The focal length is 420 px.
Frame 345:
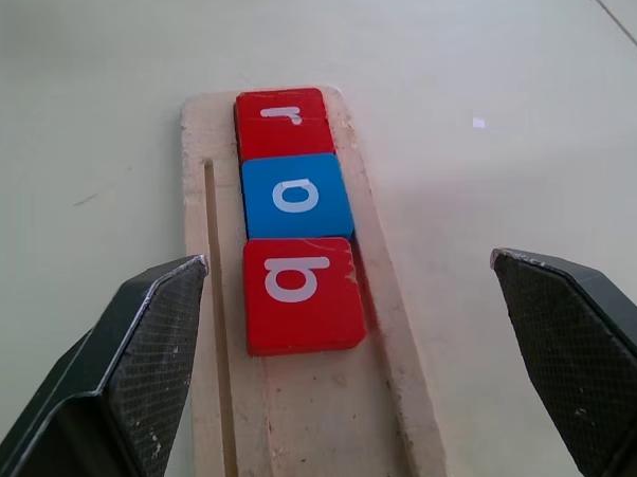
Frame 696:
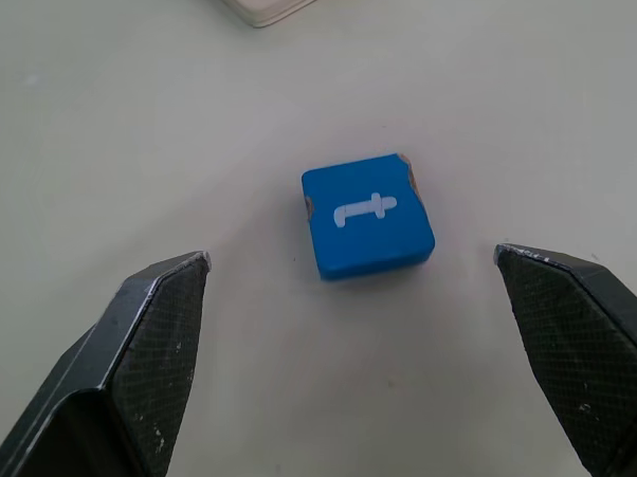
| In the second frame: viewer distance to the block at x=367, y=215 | 10.6 centimetres |
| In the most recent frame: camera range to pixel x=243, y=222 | 11.9 centimetres |
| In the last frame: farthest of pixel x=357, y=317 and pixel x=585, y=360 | pixel x=357, y=317 |
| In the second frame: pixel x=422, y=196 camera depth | 12.1 centimetres |
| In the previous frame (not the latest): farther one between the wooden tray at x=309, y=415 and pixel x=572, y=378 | the wooden tray at x=309, y=415 |
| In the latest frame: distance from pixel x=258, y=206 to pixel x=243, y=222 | 0.7 centimetres |
